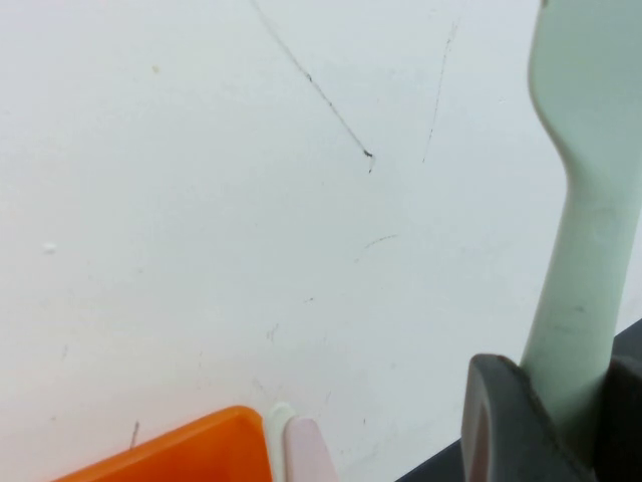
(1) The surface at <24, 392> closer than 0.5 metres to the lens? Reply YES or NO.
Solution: YES.
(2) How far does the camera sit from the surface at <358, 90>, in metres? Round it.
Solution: About 0.25 metres from the camera.
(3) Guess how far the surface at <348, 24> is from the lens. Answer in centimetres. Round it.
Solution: 23 centimetres from the camera.
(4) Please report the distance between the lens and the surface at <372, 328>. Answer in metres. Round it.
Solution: That's 0.32 metres.
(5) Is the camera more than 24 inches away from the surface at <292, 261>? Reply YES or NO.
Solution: NO.
